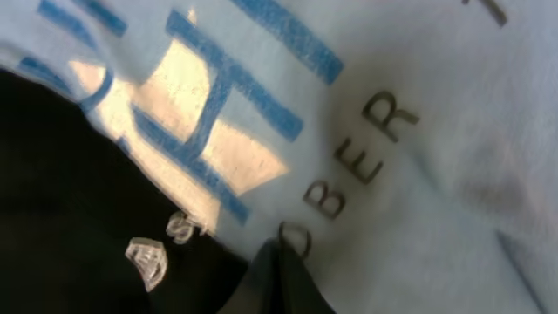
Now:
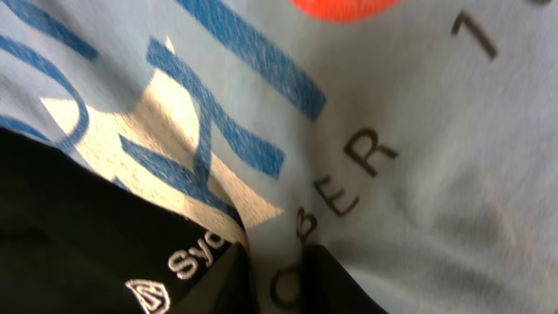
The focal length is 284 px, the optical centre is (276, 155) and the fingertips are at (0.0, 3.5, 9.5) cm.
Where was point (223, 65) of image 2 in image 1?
[252, 36]
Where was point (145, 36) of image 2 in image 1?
[167, 8]
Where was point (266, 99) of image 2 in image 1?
[288, 66]
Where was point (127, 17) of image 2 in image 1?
out of view
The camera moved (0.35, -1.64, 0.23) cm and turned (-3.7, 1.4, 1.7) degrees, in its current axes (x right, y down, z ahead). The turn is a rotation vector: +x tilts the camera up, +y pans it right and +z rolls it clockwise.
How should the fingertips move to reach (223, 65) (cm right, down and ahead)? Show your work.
Same point in image 1: (252, 36)
Lens distortion: small
With the camera's turn undone = (252, 36) rotated by (3.7, -1.4, -1.7) degrees = (240, 14)
Shift in y = 14 - 65 = -51 px
Pixels from centre = 14 - 155 = -141 px
Depth = (focal length * move down - pixels from centre * move ahead) / shift = (284 * (-1.64) - (-141) * 0.23) / (-51) = (-465.76 - (-32.43)) / (-51) = -433.33 / (-51) = 8.5 cm
Right of the camera = (x - centre x) * depth / focal length = (223 - 276) * 8.5 / 284 = -1.6 cm
Down from the camera = (y - centre y) * depth / focal length = (65 - 155) * 8.5 / 284 = -2.7 cm
From the fingertips = (right, down, depth) - fingertips = (-1.6, -2.7, 8.5) - (0.0, 3.5, 9.5) = (-1.6, -6.2, -1.0) cm
If I closed now, would that point be between the fingertips? no
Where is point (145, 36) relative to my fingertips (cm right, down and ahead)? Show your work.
Same point in image 1: (167, 8)
Lens distortion: small
With the camera's turn undone = (167, 8) rotated by (3.7, -1.4, -1.7) degrees = (150, -14)
Shift in y = -14 - 36 = -50 px
Pixels from centre = -14 - 155 = -169 px
Depth = (focal length * move down - pixels from centre * move ahead) / shift = (284 * (-1.64) - (-169) * 0.23) / (-50) = (-465.76 - (-38.87)) / (-50) = -426.89 / (-50) = 8.5 cm
Right of the camera = (x - centre x) * depth / focal length = (145 - 276) * 8.5 / 284 = -3.9 cm
Down from the camera = (y - centre y) * depth / focal length = (36 - 155) * 8.5 / 284 = -3.6 cm
From the fingertips = (right, down, depth) - fingertips = (-3.9, -3.6, 8.5) - (0.0, 3.5, 9.5) = (-3.9, -7.1, -1.0) cm
If I closed now, would that point be between the fingertips? no
